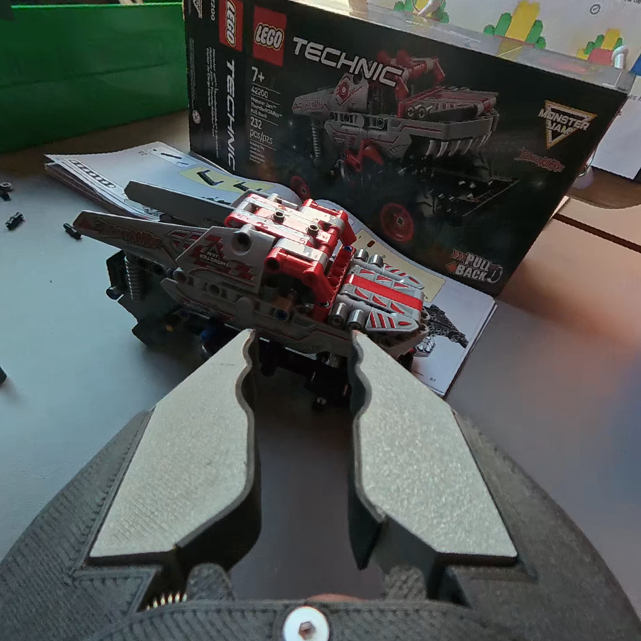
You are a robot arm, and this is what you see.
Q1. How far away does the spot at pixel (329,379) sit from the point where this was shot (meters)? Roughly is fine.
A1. The depth is 0.19 m.

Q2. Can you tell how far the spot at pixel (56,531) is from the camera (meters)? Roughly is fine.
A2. Close to 0.06 m.

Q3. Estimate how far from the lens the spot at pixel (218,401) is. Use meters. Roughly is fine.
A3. Its depth is about 0.09 m.

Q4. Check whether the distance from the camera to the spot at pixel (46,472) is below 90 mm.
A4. no

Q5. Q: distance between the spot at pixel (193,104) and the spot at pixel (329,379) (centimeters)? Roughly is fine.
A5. My estimate is 34 cm.

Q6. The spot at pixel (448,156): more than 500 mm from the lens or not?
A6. no

